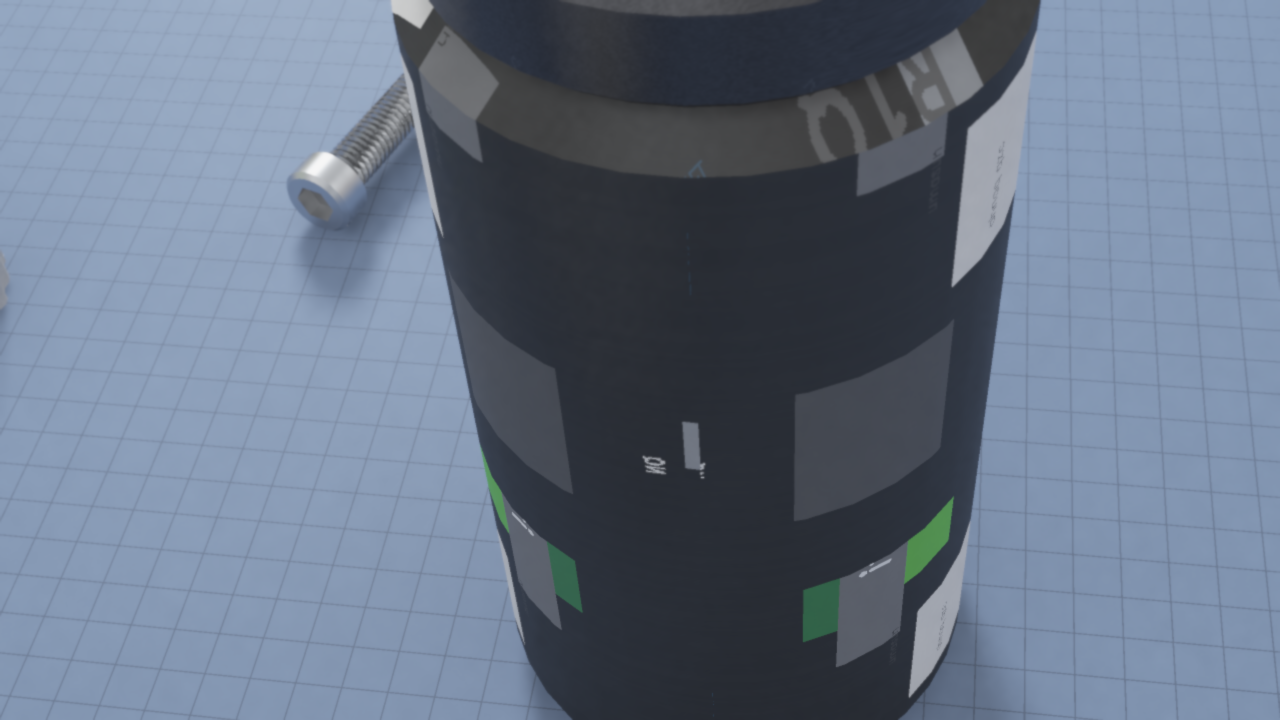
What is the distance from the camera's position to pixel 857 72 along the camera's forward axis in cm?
17.6

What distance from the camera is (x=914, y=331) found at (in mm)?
207

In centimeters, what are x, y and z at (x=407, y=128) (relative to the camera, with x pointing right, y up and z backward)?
(-5.0, 4.9, -37.8)

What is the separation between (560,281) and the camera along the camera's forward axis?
19.8 cm

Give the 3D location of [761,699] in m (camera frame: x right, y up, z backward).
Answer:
(0.018, -0.049, -0.256)

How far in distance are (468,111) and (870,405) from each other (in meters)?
0.061

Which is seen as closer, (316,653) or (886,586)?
(886,586)

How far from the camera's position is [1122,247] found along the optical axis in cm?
35.2

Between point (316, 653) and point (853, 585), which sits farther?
point (316, 653)

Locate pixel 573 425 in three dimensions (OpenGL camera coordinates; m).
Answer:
(-0.008, -0.008, -0.217)

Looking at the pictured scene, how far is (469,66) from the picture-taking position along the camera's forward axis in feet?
0.618

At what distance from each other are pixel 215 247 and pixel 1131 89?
19.9 centimetres

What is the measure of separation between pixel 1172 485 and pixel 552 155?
0.563 ft

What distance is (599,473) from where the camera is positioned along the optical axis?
0.728ft

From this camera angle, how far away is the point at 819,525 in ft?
0.743

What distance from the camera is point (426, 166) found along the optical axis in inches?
8.33

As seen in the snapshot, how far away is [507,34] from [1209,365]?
0.645 feet

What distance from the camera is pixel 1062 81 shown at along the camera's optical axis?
15.21 inches

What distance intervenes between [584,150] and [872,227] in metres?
0.032

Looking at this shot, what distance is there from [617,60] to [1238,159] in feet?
0.759

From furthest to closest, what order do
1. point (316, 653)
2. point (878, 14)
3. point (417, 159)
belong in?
point (417, 159), point (316, 653), point (878, 14)

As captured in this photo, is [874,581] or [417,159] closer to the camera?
[874,581]

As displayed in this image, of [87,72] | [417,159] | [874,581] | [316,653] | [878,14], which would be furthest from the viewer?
[87,72]
